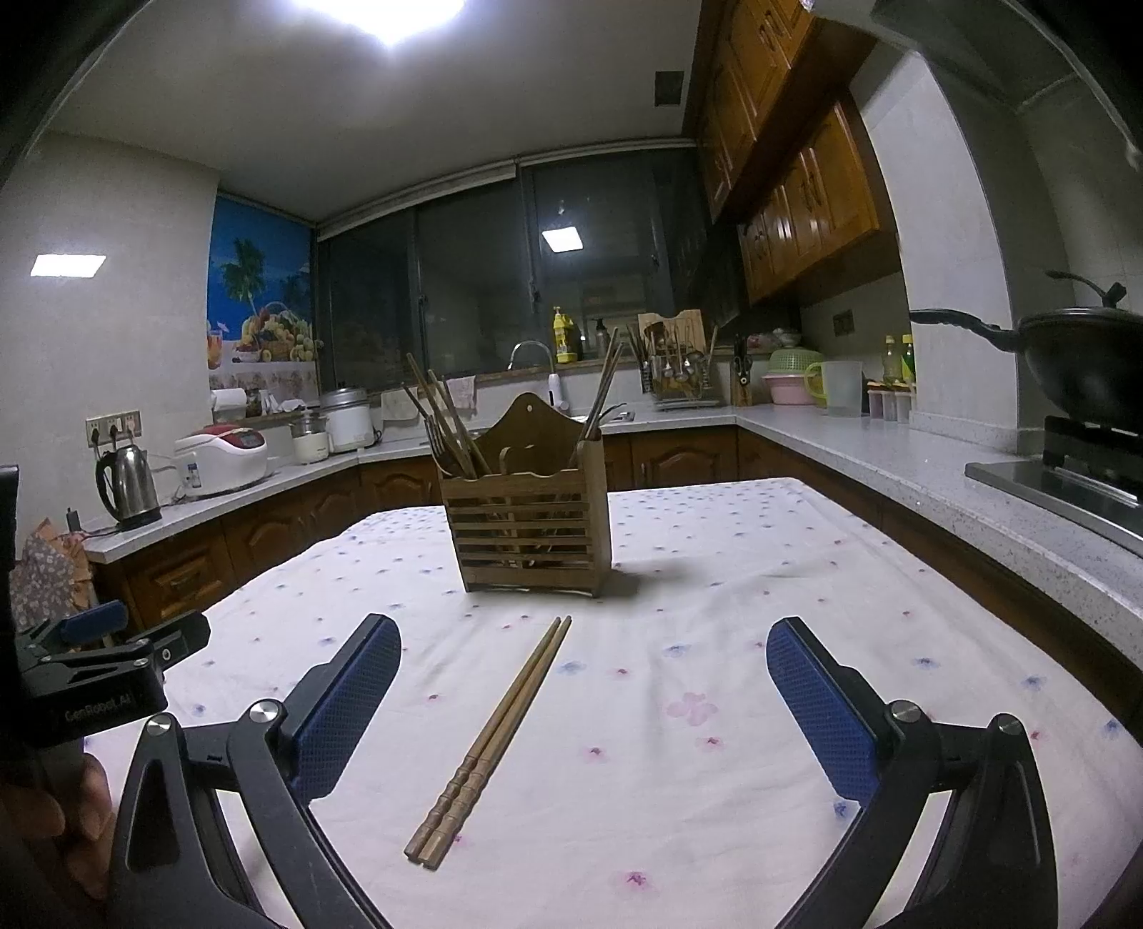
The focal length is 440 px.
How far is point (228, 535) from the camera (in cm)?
93.3
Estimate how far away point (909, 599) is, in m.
0.27
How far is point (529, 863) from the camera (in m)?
0.14
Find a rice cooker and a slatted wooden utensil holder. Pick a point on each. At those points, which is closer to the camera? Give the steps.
Rice cooker: at (343, 408), depth ≈ 178.8 cm
Slatted wooden utensil holder: at (533, 524), depth ≈ 39.0 cm
Comparison: 39.0 < 178.8
Closer to the camera: slatted wooden utensil holder
